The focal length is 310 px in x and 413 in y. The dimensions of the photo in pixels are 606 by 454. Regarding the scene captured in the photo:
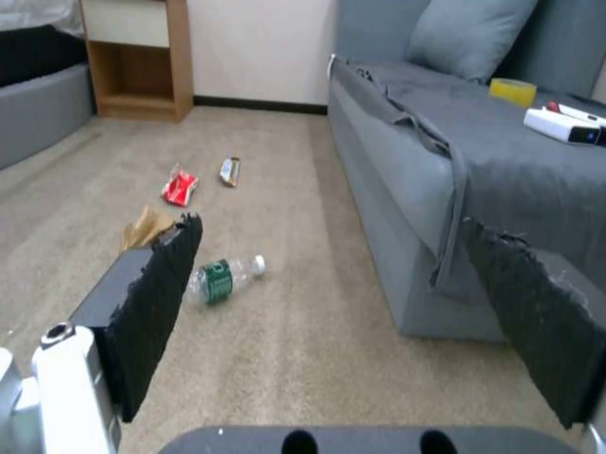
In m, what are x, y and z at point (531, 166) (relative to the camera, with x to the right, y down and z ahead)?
(0.358, -0.072, 0.480)

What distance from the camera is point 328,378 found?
1.858ft

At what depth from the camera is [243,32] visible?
1.76 m

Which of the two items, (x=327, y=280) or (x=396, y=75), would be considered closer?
(x=327, y=280)

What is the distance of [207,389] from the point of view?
0.53 meters

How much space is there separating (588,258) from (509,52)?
93.4 centimetres

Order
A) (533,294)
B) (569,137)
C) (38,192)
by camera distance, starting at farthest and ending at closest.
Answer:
(38,192), (569,137), (533,294)

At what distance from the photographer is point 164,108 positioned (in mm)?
1566

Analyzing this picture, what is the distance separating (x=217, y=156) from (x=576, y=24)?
1302 mm

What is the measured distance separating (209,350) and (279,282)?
8.48 inches

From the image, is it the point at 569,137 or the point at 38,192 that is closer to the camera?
the point at 569,137

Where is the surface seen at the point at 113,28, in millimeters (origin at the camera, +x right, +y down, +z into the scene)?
(-884, -696, 1418)

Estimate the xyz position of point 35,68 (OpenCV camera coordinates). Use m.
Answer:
(-1.043, -0.464, 1.185)

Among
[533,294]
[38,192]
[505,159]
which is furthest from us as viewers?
[38,192]

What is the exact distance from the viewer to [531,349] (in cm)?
8.8

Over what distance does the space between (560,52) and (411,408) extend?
1055 millimetres

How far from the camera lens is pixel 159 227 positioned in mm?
809

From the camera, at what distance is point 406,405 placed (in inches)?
21.28

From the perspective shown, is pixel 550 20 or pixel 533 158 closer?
pixel 533 158

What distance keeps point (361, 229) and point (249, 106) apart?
1207 mm

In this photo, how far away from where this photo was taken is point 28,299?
636 millimetres

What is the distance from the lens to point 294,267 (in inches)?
31.37

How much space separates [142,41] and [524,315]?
173.2 centimetres
